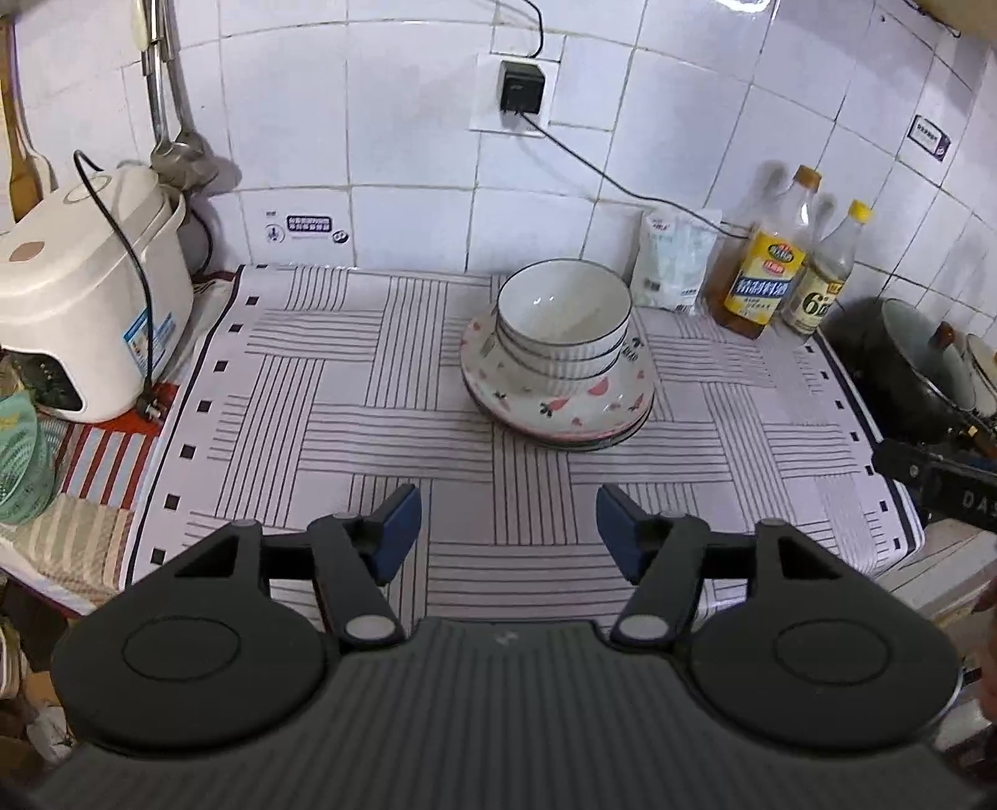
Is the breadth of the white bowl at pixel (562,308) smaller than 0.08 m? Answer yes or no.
No
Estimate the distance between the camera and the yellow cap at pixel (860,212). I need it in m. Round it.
0.44 m
